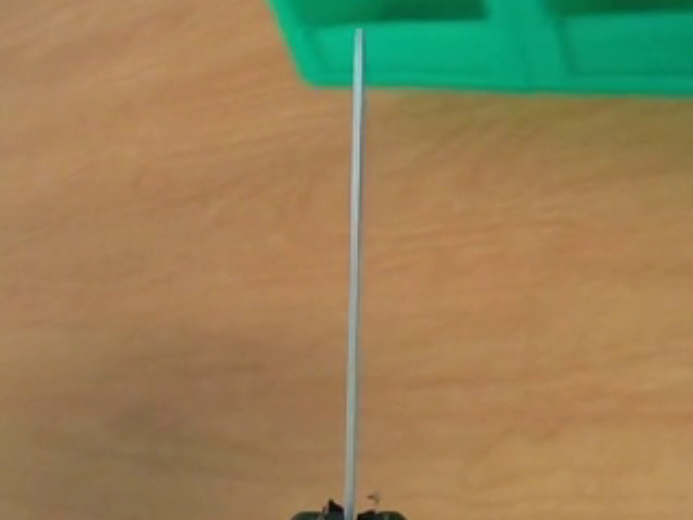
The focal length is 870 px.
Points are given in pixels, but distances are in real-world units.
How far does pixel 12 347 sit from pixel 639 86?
0.430 meters

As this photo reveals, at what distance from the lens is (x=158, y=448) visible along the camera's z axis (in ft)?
1.465

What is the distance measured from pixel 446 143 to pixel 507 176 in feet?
0.116

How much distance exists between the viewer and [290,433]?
0.393m

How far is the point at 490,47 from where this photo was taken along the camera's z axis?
0.312 m

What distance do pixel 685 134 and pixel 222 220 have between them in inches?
9.32

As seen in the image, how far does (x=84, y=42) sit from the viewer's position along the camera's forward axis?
0.578 metres

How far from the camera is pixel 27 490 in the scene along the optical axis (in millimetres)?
514

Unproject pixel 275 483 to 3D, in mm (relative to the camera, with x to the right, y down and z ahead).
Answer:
(-32, 101, 392)

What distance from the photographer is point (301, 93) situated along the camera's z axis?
43.2 cm

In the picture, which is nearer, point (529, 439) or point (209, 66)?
point (529, 439)

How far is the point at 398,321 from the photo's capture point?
0.367 meters

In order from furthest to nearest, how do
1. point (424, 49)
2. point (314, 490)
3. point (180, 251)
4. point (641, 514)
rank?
point (180, 251), point (314, 490), point (424, 49), point (641, 514)

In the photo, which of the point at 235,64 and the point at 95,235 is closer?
the point at 235,64

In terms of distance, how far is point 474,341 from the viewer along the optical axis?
1.120 ft

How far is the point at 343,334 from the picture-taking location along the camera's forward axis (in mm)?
384

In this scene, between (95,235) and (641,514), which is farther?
(95,235)

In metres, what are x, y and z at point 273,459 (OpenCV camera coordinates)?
(-0.034, 0.091, 0.396)

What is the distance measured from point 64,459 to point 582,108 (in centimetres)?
34.9

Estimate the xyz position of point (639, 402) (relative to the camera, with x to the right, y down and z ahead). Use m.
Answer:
(0.100, 0.049, 0.296)

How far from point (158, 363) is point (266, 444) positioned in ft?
0.301

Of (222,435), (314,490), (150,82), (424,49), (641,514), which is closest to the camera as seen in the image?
(641,514)

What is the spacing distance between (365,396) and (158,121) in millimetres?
226
